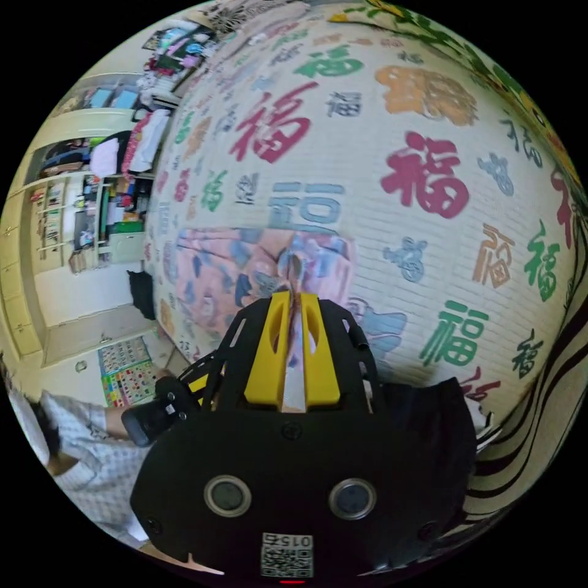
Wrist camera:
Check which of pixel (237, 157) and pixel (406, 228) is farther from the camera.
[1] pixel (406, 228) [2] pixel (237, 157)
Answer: [2] pixel (237, 157)
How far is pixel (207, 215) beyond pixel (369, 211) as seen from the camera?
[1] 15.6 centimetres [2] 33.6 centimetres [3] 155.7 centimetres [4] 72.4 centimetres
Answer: [1] 15.6 centimetres
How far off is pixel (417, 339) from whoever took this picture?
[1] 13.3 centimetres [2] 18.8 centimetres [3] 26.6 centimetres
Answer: [2] 18.8 centimetres
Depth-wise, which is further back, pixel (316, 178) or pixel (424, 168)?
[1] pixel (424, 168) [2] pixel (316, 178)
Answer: [2] pixel (316, 178)
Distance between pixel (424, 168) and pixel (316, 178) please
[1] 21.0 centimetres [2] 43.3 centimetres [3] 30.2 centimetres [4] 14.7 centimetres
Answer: [4] 14.7 centimetres
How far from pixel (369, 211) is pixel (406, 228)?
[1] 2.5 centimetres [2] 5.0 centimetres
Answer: [2] 5.0 centimetres
